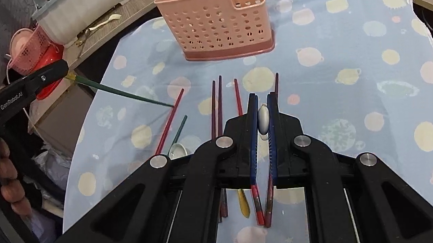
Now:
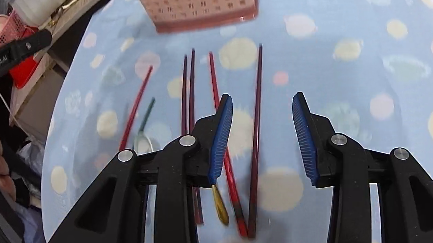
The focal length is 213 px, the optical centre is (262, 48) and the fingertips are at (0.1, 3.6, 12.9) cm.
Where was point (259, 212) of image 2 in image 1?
[274, 205]
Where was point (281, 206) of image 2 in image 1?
[293, 200]
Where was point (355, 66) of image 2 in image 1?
[354, 89]
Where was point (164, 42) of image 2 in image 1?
[193, 68]
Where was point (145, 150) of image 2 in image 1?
[180, 156]
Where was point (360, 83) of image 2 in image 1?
[358, 102]
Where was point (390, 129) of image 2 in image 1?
[381, 139]
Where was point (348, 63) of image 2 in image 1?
[348, 86]
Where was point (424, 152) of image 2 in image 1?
[410, 158]
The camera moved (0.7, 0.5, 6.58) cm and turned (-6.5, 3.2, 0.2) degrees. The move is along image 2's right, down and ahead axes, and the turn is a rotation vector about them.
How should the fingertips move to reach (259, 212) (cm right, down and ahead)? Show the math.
Same point in image 1: (274, 205)
Lens distortion: noticeable, but triangulation still works here
Without the rotation = (274, 205) rotated by (6.5, -3.2, -0.2) degrees = (262, 170)
Disparity in y = 170 - 212 = -42 px
Pixels from centre = 170 - 48 = 122 px
Depth = (focal length × move down - pixels from centre × move ahead) / disparity = (213 × 0.5 - 122 × 6.58) / (-42) = (106.5 - 802.76) / (-42) = -696.26 / (-42) = 16.6 cm
Right of the camera ≈ -0.3 cm
Down from the camera ≈ 16.4 cm
From the fingertips = (right, down, depth) - fingertips = (-0.3, 16.4, 16.6) - (0.1, 3.6, 12.9) = (-0.4, 12.8, 3.7) cm
Between the fingers? no
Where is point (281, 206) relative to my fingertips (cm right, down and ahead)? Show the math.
Same point in image 1: (293, 200)
Lens distortion: noticeable, but triangulation still works here
Without the rotation = (293, 200) rotated by (6.5, -3.2, -0.2) degrees = (280, 165)
Disparity in y = 165 - 206 = -41 px
Pixels from centre = 165 - 48 = 117 px
Depth = (focal length × move down - pixels from centre × move ahead) / disparity = (213 × 0.5 - 117 × 6.58) / (-41) = (106.5 - 769.86) / (-41) = -663.36 / (-41) = 16.2 cm
Right of the camera ≈ 1.9 cm
Down from the camera ≈ 15.2 cm
From the fingertips = (right, down, depth) - fingertips = (1.9, 15.2, 16.2) - (0.1, 3.6, 12.9) = (1.8, 11.6, 3.3) cm
Between the fingers? no
